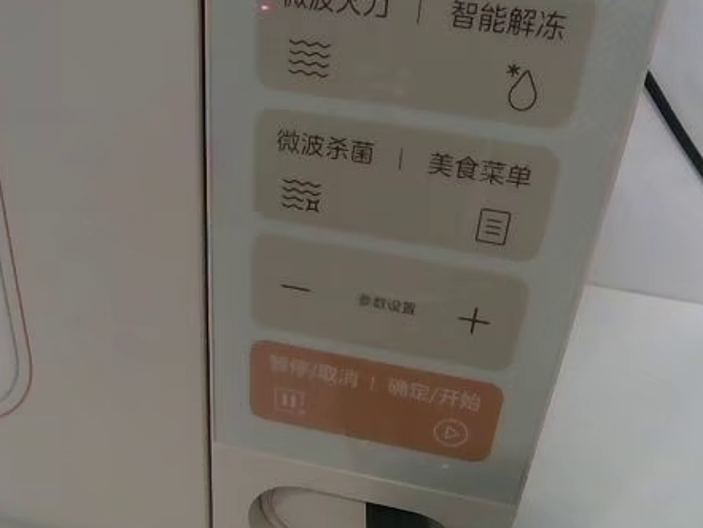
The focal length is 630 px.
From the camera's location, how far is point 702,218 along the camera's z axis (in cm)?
36.0

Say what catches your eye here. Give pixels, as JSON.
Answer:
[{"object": "wide cream button", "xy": [310, 519]}, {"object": "orange key", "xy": [366, 399]}]

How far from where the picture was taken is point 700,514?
0.243 m

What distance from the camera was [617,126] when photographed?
0.346 ft

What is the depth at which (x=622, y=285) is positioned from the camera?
395 millimetres

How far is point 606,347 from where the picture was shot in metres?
0.345

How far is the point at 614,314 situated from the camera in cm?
37.7

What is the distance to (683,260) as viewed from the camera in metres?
0.375

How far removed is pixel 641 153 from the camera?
35.4 centimetres
